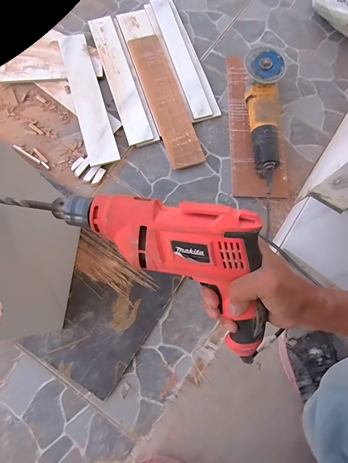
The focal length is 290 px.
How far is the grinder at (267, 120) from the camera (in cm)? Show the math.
Endpoints: (267, 47), (267, 193)
Physical span: about 33.9 cm
Span in the image = 193 - 47 = 146 px
Distance = focal length * physical span / span in the image = 290 * 33.9 / 146 = 67.3 cm
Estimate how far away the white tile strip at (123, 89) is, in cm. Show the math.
Endpoints: (102, 17), (144, 143)
Physical span: about 33.5 cm
Span in the image = sqrt((144 - 102)^2 + (143 - 17)^2) = 133 px
Distance = focal length * physical span / span in the image = 290 * 33.5 / 133 = 73.0 cm
